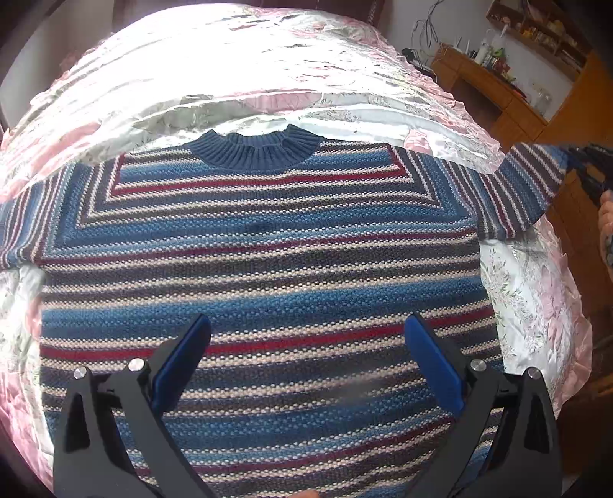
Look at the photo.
In the real scene, the point at (460, 272) and the striped sweater @ (261, 268) are separated by 22.3 centimeters, point to point.
The 3D distance between the point at (146, 268) and the point at (482, 244) comes to 41.9 centimeters.
By my estimate, the striped sweater @ (261, 268) is 21.3 centimeters from the camera.
From the lens, the point at (146, 268) is about 18.3 centimeters away.
